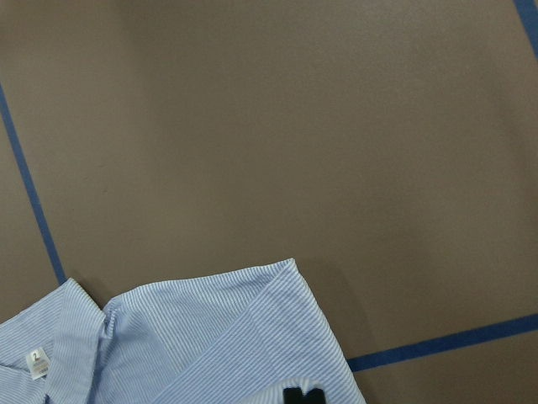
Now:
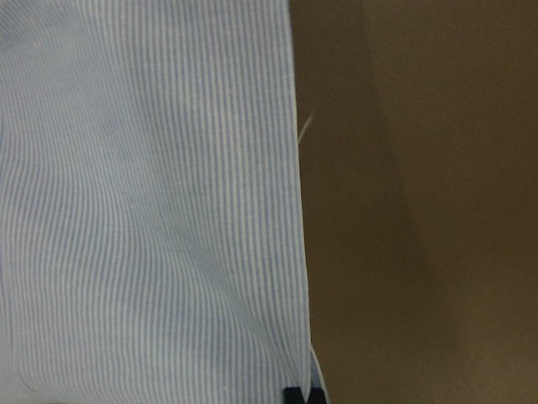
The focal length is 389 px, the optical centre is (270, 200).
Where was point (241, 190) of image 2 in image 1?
out of view
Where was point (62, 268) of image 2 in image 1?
out of view
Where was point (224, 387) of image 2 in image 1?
out of view
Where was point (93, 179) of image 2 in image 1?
out of view
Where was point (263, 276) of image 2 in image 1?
out of view
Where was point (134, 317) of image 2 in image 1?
out of view
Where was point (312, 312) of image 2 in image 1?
out of view
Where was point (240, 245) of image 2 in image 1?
out of view
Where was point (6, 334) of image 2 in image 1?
out of view
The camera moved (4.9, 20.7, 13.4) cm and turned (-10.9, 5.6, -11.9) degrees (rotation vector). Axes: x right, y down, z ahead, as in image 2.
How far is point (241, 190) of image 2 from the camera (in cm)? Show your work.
In image 1: out of view, so can't triangulate
Depth ≈ 15.0 cm
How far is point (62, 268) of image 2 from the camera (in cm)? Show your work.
In image 1: out of view, so can't triangulate
Depth ≈ 17.9 cm
